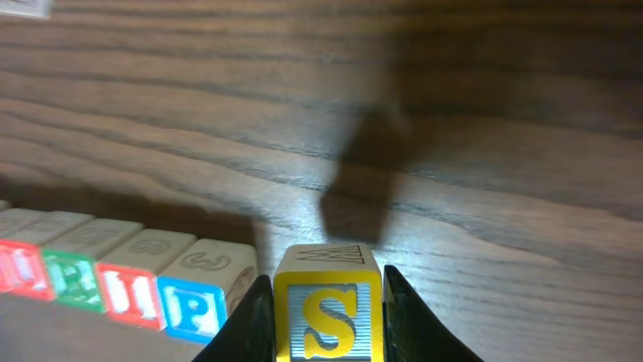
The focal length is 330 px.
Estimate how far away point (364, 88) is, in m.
0.113
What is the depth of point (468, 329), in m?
0.134
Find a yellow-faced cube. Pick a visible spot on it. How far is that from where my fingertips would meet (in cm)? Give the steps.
Where the fingertips would meet: pixel (317, 299), depth ≈ 9.5 cm
Yellow-faced cube: pixel (327, 276), depth ≈ 8.6 cm
Forward = object depth - fingertip depth = 8.6 - 9.5 = -0.9 cm
Right of the fingertips ≈ 0.3 cm
Down from the fingertips ≈ -0.9 cm
Total distance = √(forward² + right² + down²) = √((-0.9)² + 0.3² + (-0.9)²) = 1.3 cm
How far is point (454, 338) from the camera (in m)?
0.059
